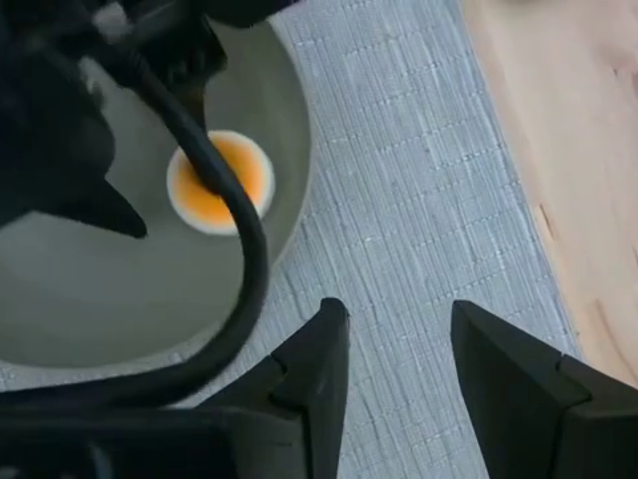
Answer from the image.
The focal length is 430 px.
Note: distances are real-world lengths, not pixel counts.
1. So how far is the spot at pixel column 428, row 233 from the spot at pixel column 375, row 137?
~0.059 m
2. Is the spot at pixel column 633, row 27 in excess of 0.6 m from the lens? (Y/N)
N
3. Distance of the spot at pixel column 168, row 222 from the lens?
~0.215 m
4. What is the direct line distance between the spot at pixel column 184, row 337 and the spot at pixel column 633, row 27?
~0.309 m
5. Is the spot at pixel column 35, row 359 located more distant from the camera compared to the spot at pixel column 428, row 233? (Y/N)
N
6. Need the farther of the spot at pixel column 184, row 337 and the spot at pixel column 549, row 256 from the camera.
the spot at pixel column 549, row 256
